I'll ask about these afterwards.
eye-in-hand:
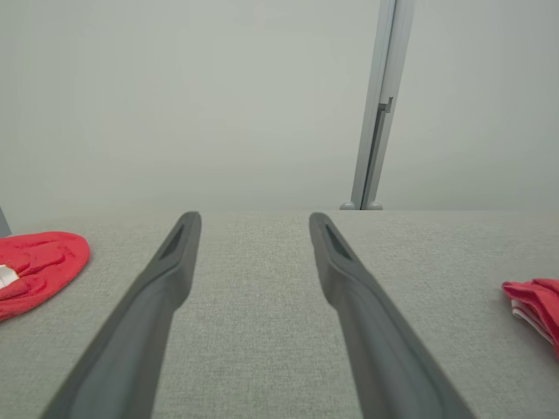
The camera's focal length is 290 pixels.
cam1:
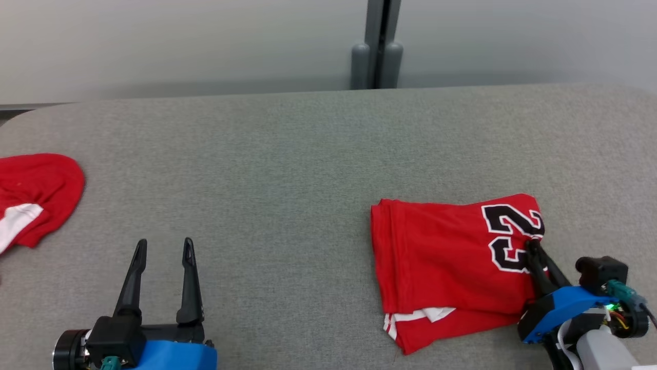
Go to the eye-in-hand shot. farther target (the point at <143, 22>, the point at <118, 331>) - the point at <143, 22>
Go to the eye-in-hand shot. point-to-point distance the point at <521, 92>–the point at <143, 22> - 83.4 centimetres
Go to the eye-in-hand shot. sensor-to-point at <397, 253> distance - 33.3 centimetres
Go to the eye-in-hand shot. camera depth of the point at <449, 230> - 38.8 centimetres
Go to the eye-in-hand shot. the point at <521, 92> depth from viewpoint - 63.8 centimetres
